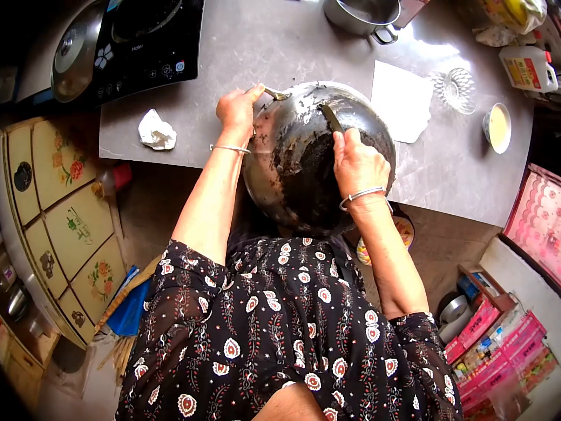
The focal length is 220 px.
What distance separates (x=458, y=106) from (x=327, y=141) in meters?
0.44

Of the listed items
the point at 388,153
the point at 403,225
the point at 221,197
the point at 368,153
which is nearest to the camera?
the point at 368,153

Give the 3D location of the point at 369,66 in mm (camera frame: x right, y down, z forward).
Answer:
(185, -308, 358)

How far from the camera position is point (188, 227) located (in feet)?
0.85

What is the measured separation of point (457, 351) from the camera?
1.27m

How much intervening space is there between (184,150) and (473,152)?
0.79 m

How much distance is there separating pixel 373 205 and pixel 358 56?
1.083ft

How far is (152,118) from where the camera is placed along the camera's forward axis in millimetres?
373

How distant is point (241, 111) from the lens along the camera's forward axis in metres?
0.32

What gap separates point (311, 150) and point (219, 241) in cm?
18.7

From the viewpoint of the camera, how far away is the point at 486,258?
1652 millimetres

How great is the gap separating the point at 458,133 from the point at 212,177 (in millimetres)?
620

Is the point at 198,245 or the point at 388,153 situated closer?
the point at 198,245

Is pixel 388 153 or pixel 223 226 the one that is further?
pixel 388 153

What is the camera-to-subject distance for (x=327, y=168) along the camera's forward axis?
1.086 ft

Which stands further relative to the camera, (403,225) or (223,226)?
(403,225)

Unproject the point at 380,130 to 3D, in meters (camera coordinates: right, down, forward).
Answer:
(0.171, -0.139, 0.329)

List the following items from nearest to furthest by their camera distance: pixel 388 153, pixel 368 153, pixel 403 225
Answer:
pixel 368 153 < pixel 388 153 < pixel 403 225

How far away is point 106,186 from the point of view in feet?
2.76

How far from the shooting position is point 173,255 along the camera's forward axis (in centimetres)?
23.6

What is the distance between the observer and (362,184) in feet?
0.88

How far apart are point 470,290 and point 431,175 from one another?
7.291ft

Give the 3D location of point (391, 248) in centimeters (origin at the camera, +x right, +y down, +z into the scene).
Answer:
(15.1, 5.2, 26.5)
